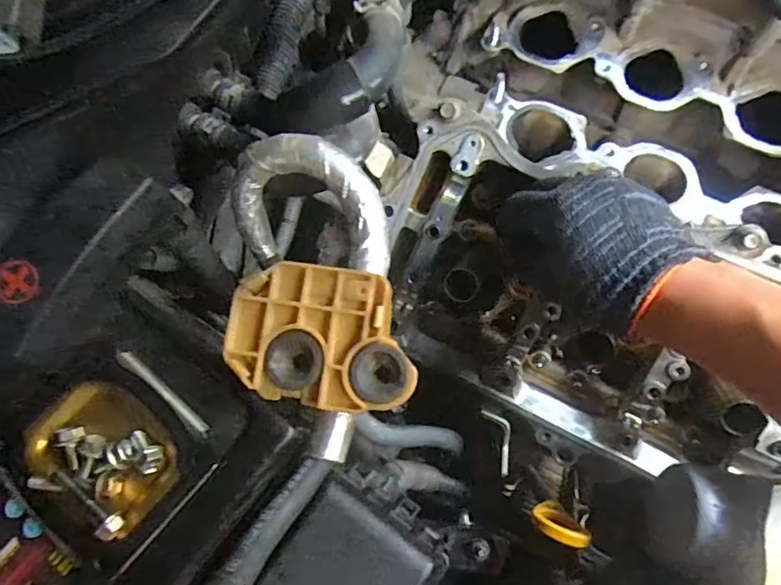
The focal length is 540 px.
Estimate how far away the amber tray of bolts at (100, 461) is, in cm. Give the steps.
Endpoints: (46, 408), (154, 508)
Real span: about 6.3 cm
Apparent span = sqrt((154 - 46)^2 + (508 - 408)^2) = 147 px
Distance = focal length * real span / apparent span = 540 * 6.3 / 147 = 23.1 cm
